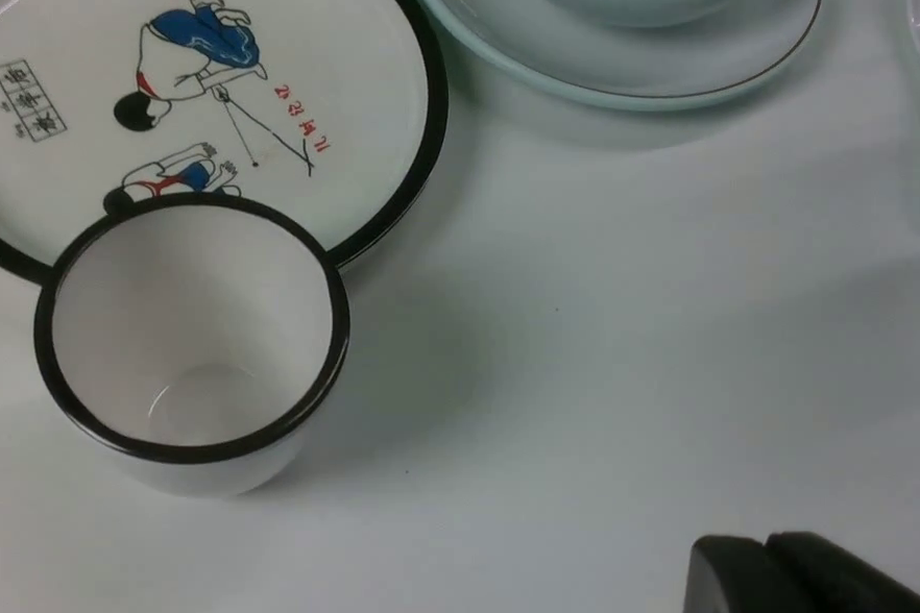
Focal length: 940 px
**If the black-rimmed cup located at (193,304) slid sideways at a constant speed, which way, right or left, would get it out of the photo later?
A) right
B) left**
A)

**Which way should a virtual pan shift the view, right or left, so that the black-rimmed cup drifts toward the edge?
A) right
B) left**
A)

